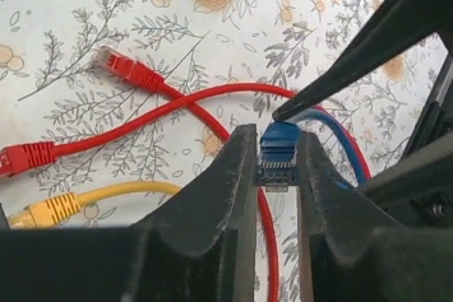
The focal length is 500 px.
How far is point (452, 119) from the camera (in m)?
0.526
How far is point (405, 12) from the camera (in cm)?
15.0
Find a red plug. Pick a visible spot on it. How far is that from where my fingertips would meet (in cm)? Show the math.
Where the fingertips would meet: pixel (277, 140), depth ~ 14.9 cm
Red plug: pixel (129, 69), depth ~ 29.1 cm
Ahead = object depth - fingertip depth = 29.1 - 14.9 = 14.2 cm
Right of the fingertips ~ -8.8 cm
Down from the fingertips ~ -2.4 cm
Total distance = sqrt(ahead**2 + right**2 + down**2) = sqrt(14.2**2 + (-8.8)**2 + (-2.4)**2) = 16.9 cm
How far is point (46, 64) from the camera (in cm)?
27.0
